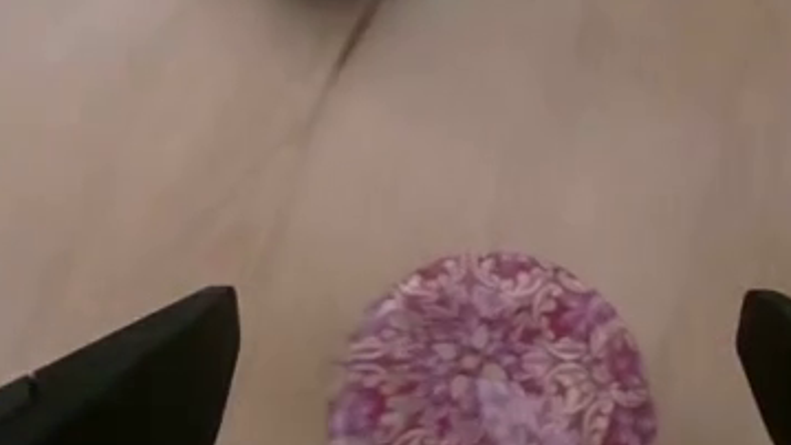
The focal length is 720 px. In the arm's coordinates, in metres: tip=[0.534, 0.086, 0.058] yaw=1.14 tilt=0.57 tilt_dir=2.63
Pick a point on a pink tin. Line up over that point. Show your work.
Pink tin: pixel (496, 424)
Where the gripper would land: (481, 330)
Gap right in the image ≈ 0.002 m
Gap up in the image ≈ -0.017 m
Image right, in the arm's axes = (cos(yaw), sin(yaw)) = (cos(1.14), sin(1.14)) = (0.418, 0.909)
Image up, in the arm's axes = (-sin(yaw), cos(yaw)) = (-0.909, 0.418)
Move = gap right * image right + gap up * image up = 0.002 * (0.418, 0.909) + (-0.017) * (-0.909, 0.418) = (0.016, -0.005) m
Target = tip + move = (0.534, 0.086) + (0.016, -0.005) = (0.550, 0.081) m
Distance to move = sqrt(0.016^2 + (-0.005)^2) = 0.017 m
Already lined up (within 0.02 m)? 0.017 < 0.02, so yes
